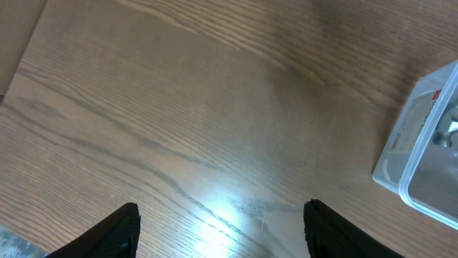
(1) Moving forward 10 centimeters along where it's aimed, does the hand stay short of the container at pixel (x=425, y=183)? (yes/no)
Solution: Yes.
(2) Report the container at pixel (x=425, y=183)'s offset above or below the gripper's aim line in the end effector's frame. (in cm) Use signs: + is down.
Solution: 13.5
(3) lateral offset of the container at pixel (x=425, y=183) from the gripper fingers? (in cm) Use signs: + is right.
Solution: 27.0
